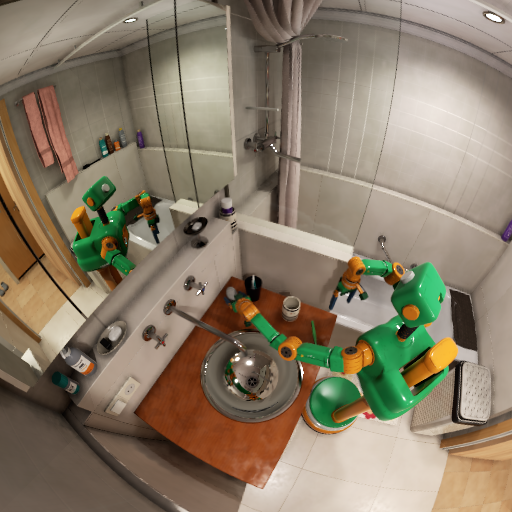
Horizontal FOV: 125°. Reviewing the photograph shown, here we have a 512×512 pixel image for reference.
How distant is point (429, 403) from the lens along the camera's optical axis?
1080mm

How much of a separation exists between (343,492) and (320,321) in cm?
128.0

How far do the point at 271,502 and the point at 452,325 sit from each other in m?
1.801

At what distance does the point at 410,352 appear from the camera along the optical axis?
600 mm

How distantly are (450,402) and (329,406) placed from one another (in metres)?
0.784

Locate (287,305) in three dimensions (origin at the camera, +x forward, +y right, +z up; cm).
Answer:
(102.4, 14.0, -22.0)

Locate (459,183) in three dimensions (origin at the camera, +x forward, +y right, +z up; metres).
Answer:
(1.096, 1.348, 0.480)

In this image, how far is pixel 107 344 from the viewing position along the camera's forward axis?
1.844 ft

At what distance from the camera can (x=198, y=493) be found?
475mm

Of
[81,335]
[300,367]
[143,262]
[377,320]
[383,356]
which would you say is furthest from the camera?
[377,320]

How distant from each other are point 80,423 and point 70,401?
87mm

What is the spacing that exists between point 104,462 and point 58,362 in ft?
1.045

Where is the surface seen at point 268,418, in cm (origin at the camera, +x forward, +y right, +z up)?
(69.9, 4.4, -57.8)

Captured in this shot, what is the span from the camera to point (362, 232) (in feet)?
5.474

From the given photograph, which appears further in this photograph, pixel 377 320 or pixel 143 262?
pixel 377 320

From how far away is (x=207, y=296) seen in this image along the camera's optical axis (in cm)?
101.6

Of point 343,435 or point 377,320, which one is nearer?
point 343,435

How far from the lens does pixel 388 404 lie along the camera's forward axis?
0.554 metres

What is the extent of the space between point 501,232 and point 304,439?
2064 millimetres

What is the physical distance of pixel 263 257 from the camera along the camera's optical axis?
3.777 feet

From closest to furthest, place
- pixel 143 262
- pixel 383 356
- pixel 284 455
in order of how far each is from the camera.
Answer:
pixel 383 356, pixel 143 262, pixel 284 455

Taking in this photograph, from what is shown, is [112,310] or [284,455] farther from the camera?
[284,455]

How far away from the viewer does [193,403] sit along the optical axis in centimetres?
74.0
